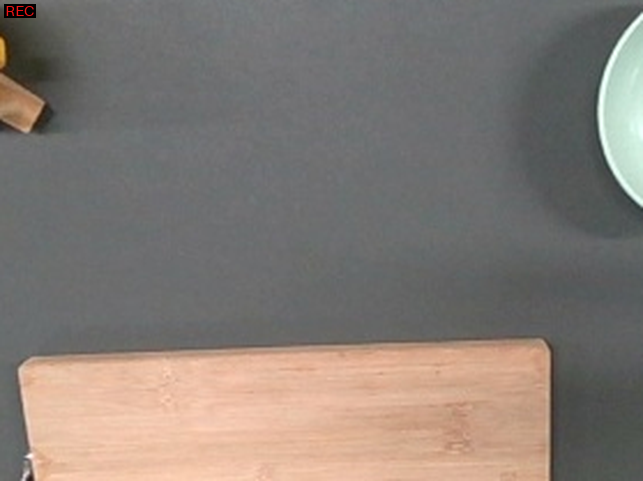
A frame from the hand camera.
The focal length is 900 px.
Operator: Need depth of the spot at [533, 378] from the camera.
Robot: Maybe 54.5cm.
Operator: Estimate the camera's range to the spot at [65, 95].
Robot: 54.4cm or so.
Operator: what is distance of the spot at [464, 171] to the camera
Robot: I'd say 53.6cm.
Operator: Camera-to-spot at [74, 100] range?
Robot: It's roughly 54.5cm from the lens.
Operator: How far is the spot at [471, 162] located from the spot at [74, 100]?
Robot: Roughly 23.8cm in a straight line.
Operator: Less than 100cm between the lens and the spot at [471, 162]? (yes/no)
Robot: yes
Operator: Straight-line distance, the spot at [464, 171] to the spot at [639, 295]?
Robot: ~13.5cm
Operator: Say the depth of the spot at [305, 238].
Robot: The spot at [305, 238] sits about 55.1cm away.
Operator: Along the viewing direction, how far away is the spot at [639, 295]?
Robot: Maybe 54.3cm.
